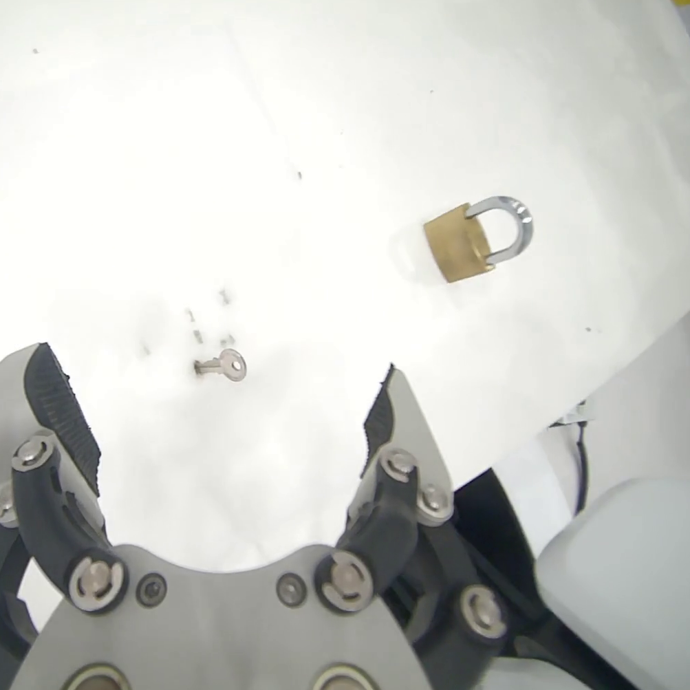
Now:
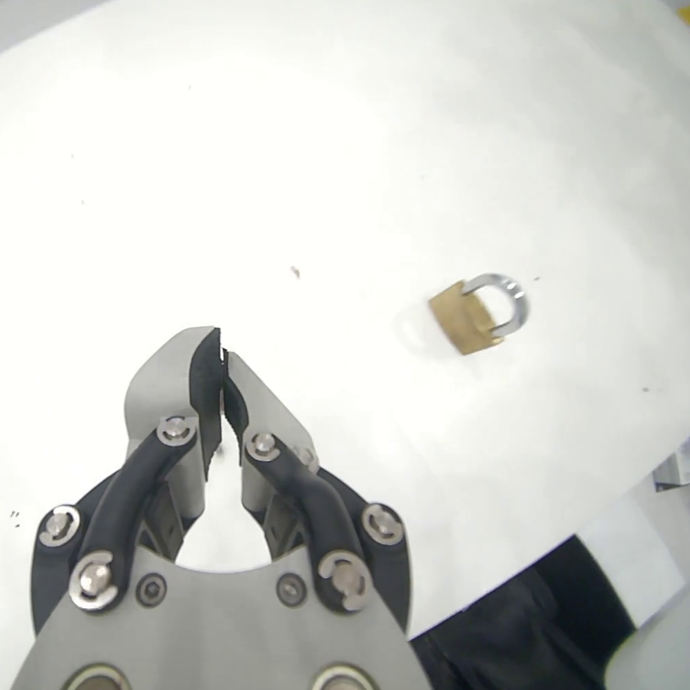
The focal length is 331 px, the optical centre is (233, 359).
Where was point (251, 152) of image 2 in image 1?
[253, 22]
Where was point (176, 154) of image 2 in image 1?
[160, 7]
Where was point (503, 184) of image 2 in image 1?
[501, 114]
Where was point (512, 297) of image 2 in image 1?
[520, 221]
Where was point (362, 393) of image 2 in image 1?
[354, 314]
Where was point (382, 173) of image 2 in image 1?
[392, 77]
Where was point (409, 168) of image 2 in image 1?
[419, 77]
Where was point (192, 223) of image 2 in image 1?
[179, 97]
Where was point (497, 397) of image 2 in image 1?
[471, 326]
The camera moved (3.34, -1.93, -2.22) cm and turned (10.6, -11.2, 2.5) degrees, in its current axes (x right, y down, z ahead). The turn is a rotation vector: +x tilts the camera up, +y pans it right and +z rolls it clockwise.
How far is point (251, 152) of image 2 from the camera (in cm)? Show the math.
In image 1: (253, 22)
Lens distortion: too large to triangulate
Estimated depth ≈ 26.3 cm
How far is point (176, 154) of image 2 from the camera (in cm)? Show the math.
In image 1: (160, 7)
Lens distortion: too large to triangulate
Estimated depth ≈ 26.6 cm
